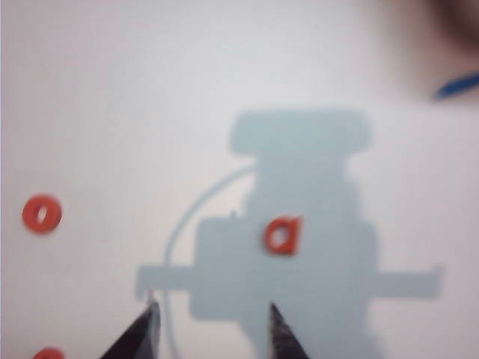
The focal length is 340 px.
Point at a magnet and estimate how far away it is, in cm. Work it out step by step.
Location: (40, 201)
Edges: (22, 213), (60, 213)
Size in pixels = 60 − 22 = 38 px
Actual size ≈ 2.6 cm
Distance = focal length × actual size ÷ size in pixels = 340 × 2.6 ÷ 38 = 23.3 cm
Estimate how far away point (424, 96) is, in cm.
21.2
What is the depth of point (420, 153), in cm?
21.2
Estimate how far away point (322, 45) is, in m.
0.22
